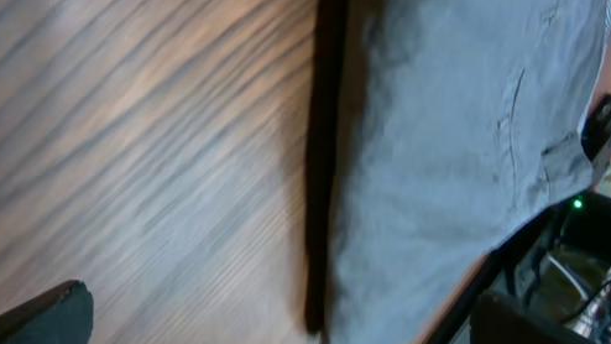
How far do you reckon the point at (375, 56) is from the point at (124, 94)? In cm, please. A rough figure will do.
A straight line from the point at (375, 56) to the point at (124, 94) would be 9 cm long.

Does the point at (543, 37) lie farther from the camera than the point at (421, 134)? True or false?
true

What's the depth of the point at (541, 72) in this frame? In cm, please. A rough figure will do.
Looking through the camera, the point at (541, 72) is about 25 cm away.

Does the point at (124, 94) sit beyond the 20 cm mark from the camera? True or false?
false

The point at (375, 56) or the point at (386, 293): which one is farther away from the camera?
Comparing the point at (386, 293) and the point at (375, 56), the more distant object is the point at (386, 293).

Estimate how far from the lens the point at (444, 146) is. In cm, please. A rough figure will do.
The distance from the camera to the point at (444, 146) is 21 cm.

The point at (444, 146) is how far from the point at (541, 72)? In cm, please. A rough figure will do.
The actual distance between the point at (541, 72) and the point at (444, 146) is close to 10 cm.

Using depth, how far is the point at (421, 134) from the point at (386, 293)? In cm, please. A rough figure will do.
Straight-line distance, the point at (421, 134) to the point at (386, 293): 9 cm.

